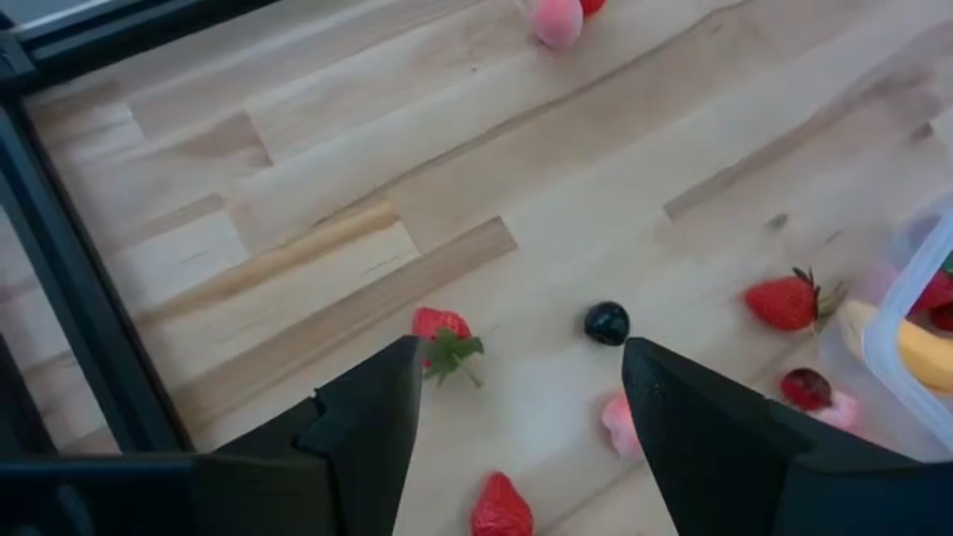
L/R of the strawberry located at (806, 387) w.r.t. gripper ... right
the strawberry located at (806, 387) depth value ... 10 in
Cam view up-or-down from the tool axis for the strawberry located at (806, 387) ... down
the banana located at (925, 349) along-axis offset from fingertips ... 6 in
